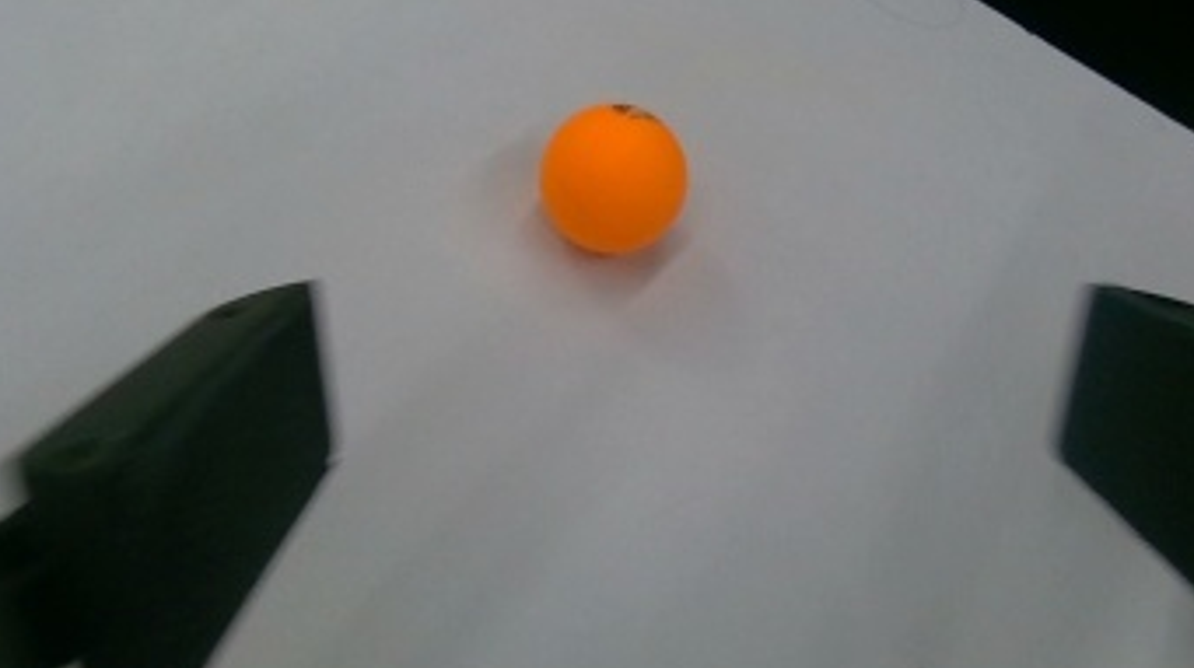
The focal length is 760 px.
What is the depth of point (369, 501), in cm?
16.7
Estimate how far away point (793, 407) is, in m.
0.206
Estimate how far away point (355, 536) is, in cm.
16.3
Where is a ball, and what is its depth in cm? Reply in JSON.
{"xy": [614, 180], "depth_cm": 19.3}
